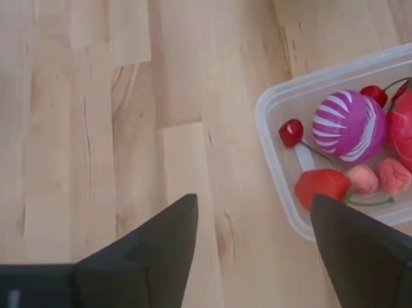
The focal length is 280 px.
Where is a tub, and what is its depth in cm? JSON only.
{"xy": [279, 102], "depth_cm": 26.9}
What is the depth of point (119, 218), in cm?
25.8
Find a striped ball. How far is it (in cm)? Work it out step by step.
Location: (348, 125)
Edges: (316, 109), (382, 142)
Size in the image = sqrt((382 - 316)^2 + (142 - 109)^2) = 74 px
True size ≈ 5.7 cm
Depth = focal length * true size / size in the image = 280 * 5.7 / 74 = 21.6 cm
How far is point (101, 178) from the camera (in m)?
0.27
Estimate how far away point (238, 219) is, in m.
0.25
